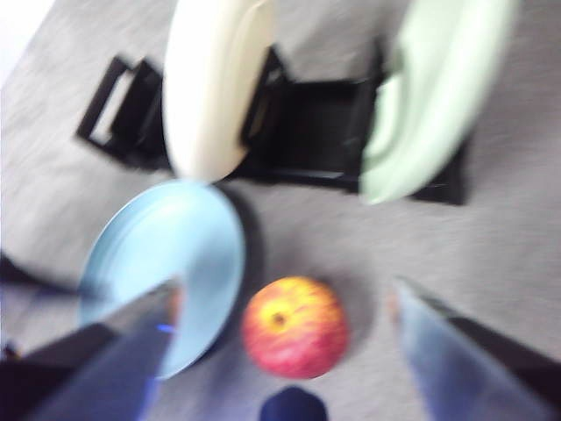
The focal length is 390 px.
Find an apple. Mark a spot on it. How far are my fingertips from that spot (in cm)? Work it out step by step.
Where the fingertips would meet: at (287, 285), depth ≈ 13.4 cm
Apple: at (294, 331), depth ≈ 26.5 cm
Forward = object depth - fingertip depth = 26.5 - 13.4 = 13.1 cm
Right of the fingertips ≈ 0.5 cm
Down from the fingertips ≈ 5.6 cm
Total distance = sqrt(forward^2 + right^2 + down^2) = sqrt(13.1^2 + 0.5^2 + 5.6^2) = 14.3 cm
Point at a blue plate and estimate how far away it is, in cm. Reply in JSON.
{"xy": [178, 230], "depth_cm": 42.4}
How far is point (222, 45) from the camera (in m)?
0.26
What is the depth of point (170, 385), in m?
0.35
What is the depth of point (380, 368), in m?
0.29
